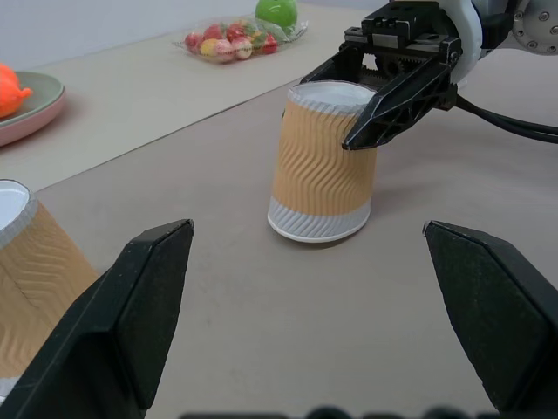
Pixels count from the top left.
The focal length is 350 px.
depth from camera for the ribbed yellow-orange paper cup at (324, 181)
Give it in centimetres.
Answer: 20.3 centimetres
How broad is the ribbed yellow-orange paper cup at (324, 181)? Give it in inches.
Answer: 2.4 inches
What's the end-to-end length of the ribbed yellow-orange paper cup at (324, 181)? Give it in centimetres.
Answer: 10.1 centimetres
